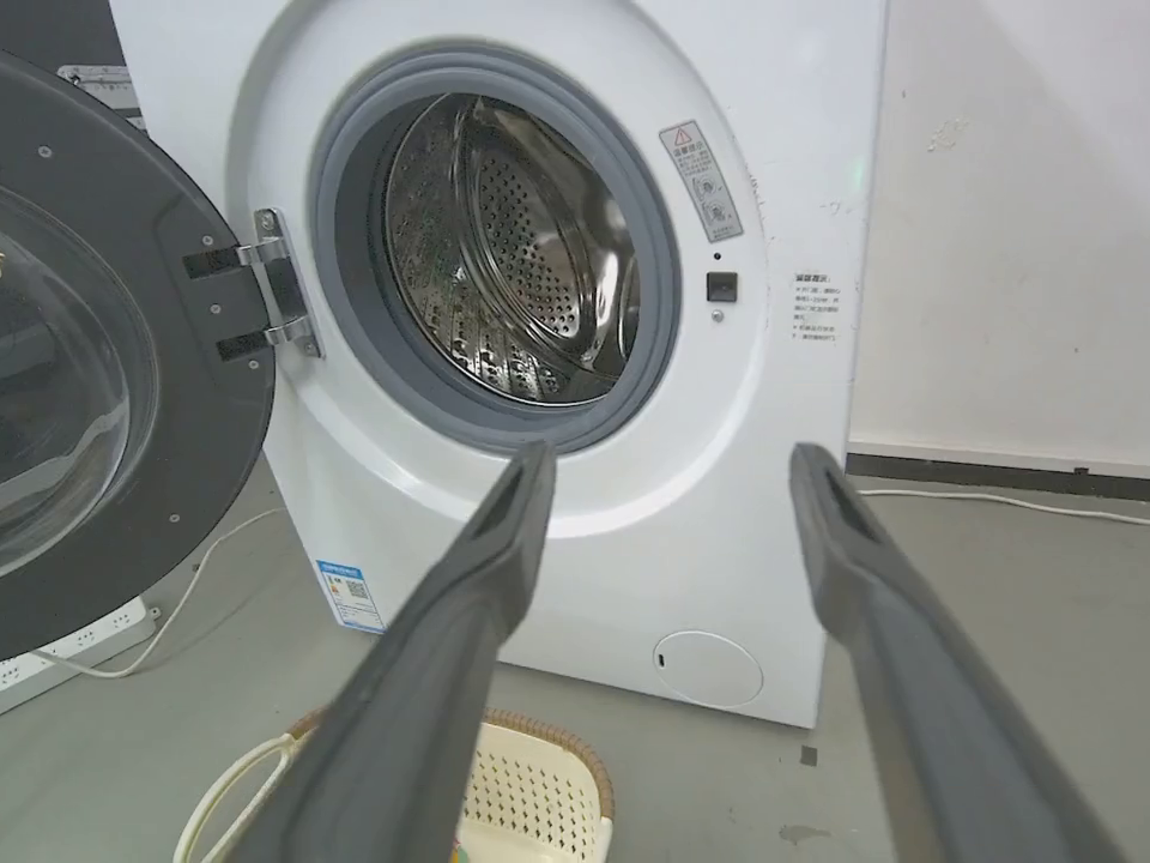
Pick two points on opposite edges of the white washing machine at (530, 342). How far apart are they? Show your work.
True span ~ 58.8 cm
Edges: (39, 312), (852, 363)
Apparent span = sqrt((852 - 39)**2 + (363 - 312)**2) = 815 px
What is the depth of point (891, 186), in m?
0.820
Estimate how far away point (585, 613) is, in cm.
60.4
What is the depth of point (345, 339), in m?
0.558
